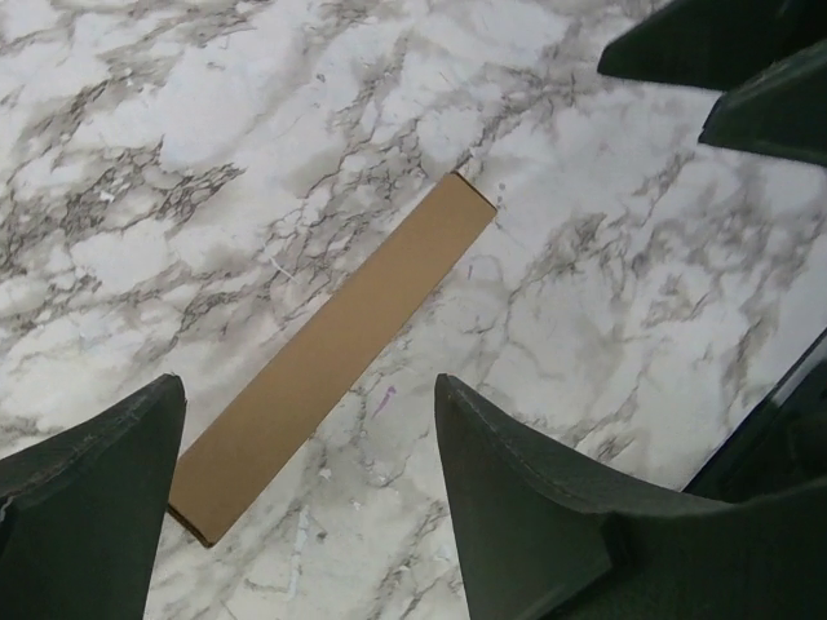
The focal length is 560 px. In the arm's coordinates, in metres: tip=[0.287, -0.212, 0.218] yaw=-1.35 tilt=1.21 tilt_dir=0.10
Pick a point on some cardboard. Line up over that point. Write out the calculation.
Cardboard: at (228, 465)
Spot straight below the gripper: (257, 421)
Error right in the picture ~ -0.010 m
Error up in the picture ~ -0.017 m
Picture right, in the arm's axes = (cos(yaw), sin(yaw)) = (cos(-1.35), sin(-1.35)) = (0.219, -0.976)
Picture up, in the arm's axes = (-sin(yaw), cos(yaw)) = (0.976, 0.219)
Move = error right * picture right + error up * picture up = -0.010 * (0.219, -0.976) + (-0.017) * (0.976, 0.219) = (-0.019, 0.006) m
Goal = tip + move = (0.287, -0.212) + (-0.019, 0.006) = (0.268, -0.206) m
Distance to move = sqrt((-0.019)**2 + 0.006**2) = 0.01992 m
Lined up before the move (within 0.02 m)? 0.01992 < 0.02, so yes
